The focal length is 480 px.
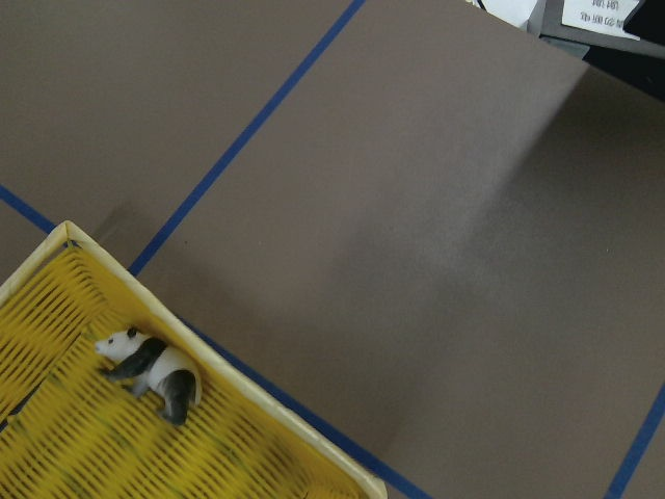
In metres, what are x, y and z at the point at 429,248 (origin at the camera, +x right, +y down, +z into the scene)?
(0.080, 0.001, 0.395)

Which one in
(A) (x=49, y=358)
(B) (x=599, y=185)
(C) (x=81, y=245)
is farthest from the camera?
(B) (x=599, y=185)

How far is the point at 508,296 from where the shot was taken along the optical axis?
38.4cm

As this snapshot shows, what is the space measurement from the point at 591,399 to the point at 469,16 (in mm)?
347

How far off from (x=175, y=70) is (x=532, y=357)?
0.40m

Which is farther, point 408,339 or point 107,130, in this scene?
point 107,130

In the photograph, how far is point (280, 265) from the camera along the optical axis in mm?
395

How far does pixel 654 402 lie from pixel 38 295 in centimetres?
45.9

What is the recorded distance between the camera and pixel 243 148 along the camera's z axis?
42.0 centimetres

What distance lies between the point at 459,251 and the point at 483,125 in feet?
0.38

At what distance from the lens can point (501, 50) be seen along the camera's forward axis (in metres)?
0.43

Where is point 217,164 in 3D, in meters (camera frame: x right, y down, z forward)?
(-0.100, -0.072, 0.417)

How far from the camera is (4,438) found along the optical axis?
358mm

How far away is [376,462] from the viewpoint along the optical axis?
1.180ft

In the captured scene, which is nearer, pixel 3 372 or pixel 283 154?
pixel 3 372

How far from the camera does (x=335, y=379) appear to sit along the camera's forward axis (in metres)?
0.37

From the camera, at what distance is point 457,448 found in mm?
361

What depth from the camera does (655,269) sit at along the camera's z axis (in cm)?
38.5

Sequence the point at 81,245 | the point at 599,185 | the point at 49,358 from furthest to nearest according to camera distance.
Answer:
1. the point at 599,185
2. the point at 49,358
3. the point at 81,245

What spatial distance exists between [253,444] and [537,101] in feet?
1.22

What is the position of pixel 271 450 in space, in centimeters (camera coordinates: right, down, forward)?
(-4.6, 15.1, 35.8)

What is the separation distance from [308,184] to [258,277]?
89 mm

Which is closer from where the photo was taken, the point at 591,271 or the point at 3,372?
the point at 3,372
